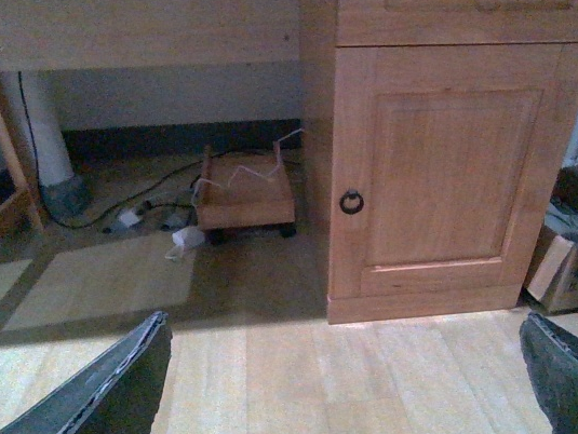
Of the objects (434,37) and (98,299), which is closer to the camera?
(434,37)

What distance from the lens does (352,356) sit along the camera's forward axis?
0.802 m

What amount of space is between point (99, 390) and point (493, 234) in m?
0.813

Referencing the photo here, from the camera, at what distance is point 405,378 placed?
753mm

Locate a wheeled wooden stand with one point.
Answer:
[244,190]

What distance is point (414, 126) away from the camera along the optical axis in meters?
0.678

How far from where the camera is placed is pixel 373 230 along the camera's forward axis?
2.474 feet

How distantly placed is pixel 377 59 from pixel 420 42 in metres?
0.066

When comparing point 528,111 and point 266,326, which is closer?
point 528,111

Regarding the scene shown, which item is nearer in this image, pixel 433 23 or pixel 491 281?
pixel 433 23

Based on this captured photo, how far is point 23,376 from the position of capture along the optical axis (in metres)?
0.784

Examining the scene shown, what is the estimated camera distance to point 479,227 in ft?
2.517

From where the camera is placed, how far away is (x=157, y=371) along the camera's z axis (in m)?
0.092

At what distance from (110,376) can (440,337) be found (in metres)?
0.853

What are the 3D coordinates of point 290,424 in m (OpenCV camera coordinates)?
(0.002, 0.336, 0.681)

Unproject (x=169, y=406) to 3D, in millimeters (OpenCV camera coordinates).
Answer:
(-201, 319, 716)

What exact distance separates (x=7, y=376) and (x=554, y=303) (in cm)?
103.7

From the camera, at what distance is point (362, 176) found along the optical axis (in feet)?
2.340
